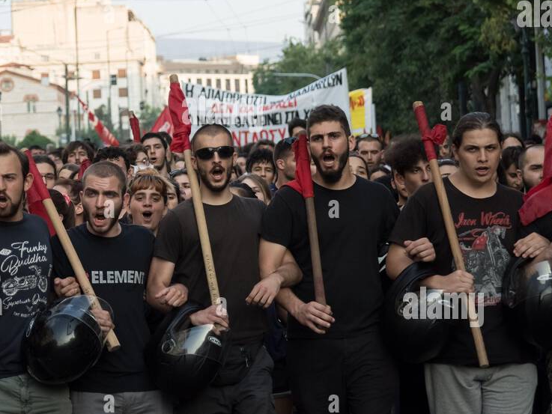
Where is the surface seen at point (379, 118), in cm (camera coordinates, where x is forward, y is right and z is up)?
(4098, 312, 267)

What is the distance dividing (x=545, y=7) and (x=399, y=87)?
11312mm

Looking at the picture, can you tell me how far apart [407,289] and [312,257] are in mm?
484

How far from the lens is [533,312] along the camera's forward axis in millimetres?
6219

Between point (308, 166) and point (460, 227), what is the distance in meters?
0.79

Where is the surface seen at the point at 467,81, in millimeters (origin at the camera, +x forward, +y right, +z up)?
(32104, 4529, 2975)

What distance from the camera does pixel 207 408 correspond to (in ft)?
21.5

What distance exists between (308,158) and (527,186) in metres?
2.62

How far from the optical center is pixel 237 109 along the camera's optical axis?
20090 millimetres

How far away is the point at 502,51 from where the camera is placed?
26.4 m

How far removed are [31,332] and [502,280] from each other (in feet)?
7.28

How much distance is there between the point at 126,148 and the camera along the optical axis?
12.0 m

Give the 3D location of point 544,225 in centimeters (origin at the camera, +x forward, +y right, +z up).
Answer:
(654, 128, -9)

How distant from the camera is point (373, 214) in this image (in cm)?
671

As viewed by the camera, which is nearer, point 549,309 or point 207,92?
point 549,309

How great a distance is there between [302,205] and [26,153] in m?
1.53

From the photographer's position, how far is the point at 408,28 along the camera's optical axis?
3054cm

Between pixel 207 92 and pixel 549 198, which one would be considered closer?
pixel 549 198

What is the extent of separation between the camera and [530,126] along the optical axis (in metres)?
29.0

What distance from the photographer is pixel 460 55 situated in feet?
95.7
